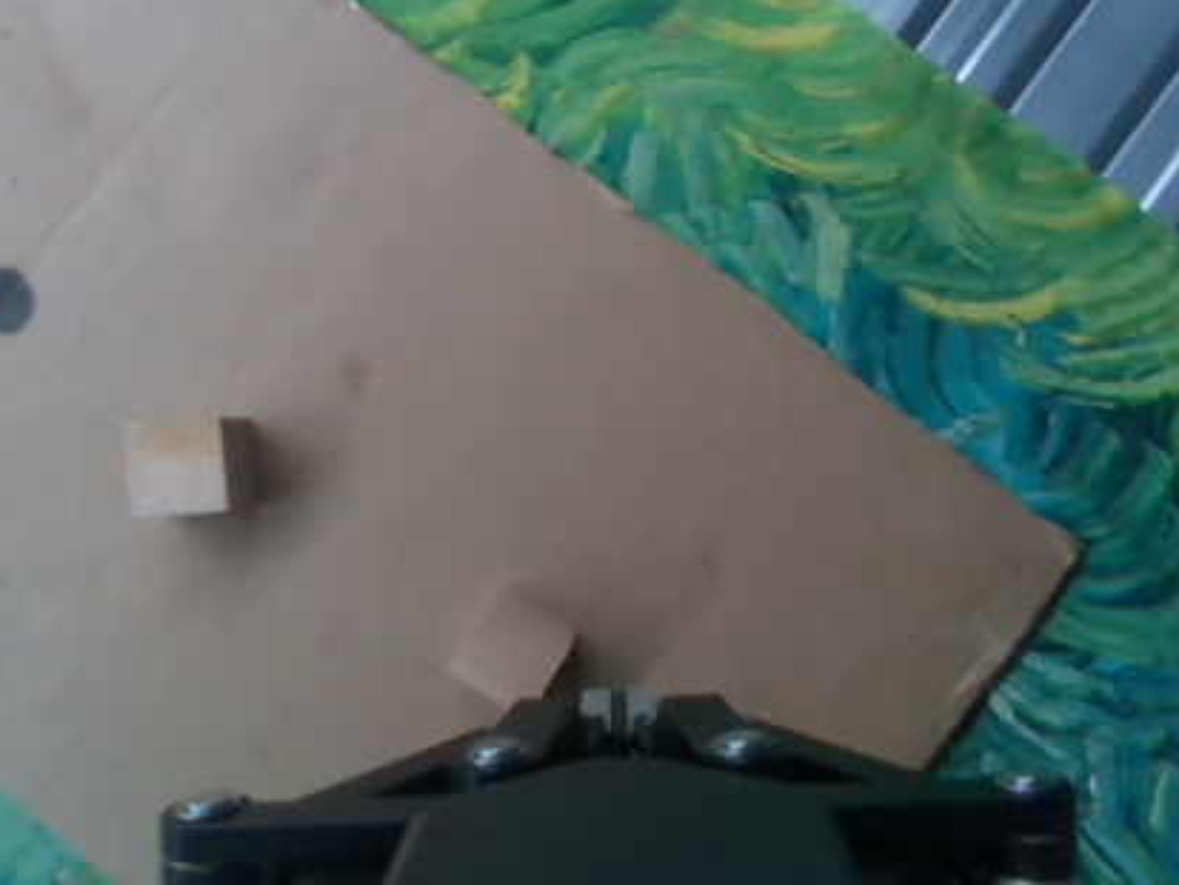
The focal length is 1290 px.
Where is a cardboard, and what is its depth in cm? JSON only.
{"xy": [321, 258], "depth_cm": 44.7}
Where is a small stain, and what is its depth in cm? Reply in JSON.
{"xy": [1, 295], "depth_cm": 44.5}
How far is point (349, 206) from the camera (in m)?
0.45
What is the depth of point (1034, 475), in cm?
45.4
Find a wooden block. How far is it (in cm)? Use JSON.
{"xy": [515, 643], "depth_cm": 41.2}
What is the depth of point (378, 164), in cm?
45.0
